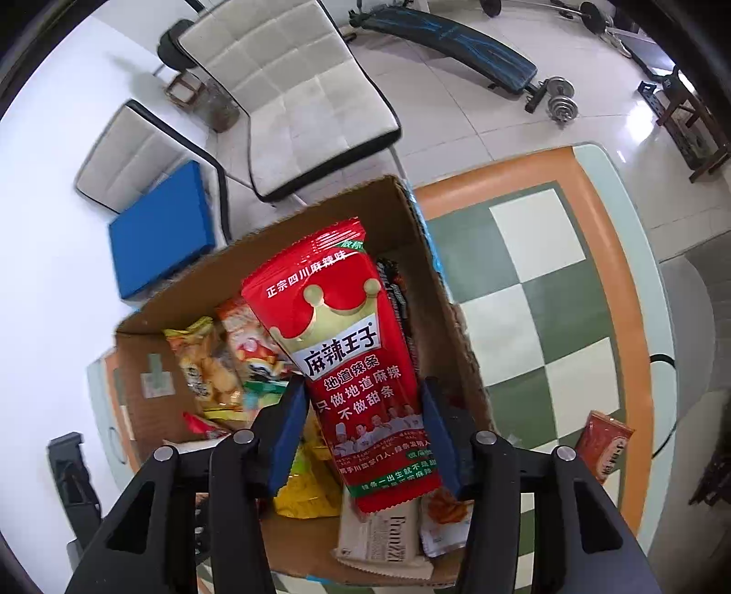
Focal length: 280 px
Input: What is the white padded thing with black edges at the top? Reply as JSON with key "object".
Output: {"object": "chair"}
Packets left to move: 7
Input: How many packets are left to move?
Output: 7 packets
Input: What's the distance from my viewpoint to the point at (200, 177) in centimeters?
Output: Approximately 72.8 centimetres.
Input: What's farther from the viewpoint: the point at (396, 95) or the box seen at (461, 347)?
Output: The point at (396, 95).
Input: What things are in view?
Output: There are snack packets, a cardboard box, a checked table, chairs, a workout bench, weights and black gripper fingers.
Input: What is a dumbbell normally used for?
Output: strength training
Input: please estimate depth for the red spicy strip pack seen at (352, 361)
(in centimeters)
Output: Approximately 10.7 centimetres.
